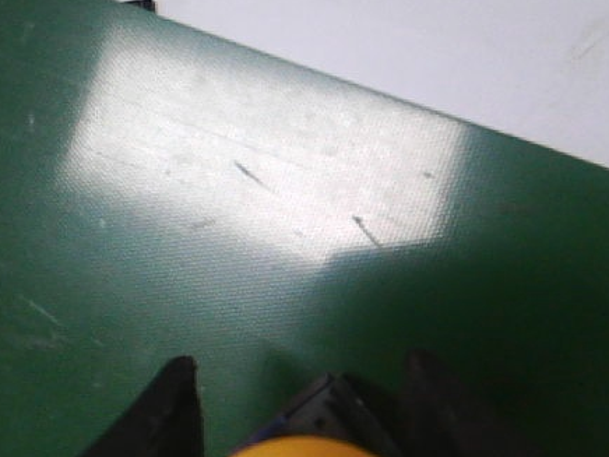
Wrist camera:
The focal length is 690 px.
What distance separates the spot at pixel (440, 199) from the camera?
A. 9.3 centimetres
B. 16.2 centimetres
B. 16.2 centimetres
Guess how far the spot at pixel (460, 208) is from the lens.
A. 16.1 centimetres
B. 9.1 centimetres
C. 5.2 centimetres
A. 16.1 centimetres
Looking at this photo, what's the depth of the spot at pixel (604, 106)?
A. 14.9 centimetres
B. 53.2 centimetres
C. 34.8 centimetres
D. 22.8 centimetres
D. 22.8 centimetres
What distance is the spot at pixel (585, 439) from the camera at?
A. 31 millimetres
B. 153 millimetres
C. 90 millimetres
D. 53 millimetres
B. 153 millimetres
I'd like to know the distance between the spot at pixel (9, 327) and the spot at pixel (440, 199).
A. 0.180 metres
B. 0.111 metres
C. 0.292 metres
B. 0.111 metres
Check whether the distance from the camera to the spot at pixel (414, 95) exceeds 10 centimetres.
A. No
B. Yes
B. Yes
